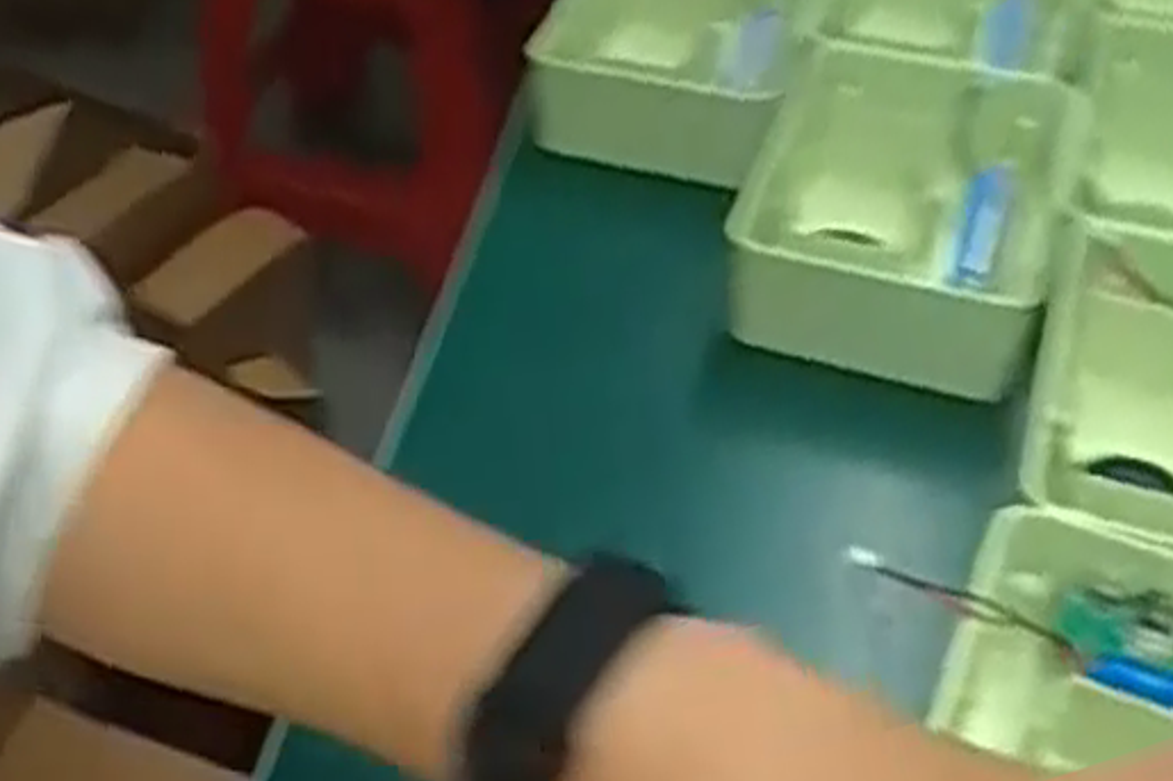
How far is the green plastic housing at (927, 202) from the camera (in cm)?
55.3
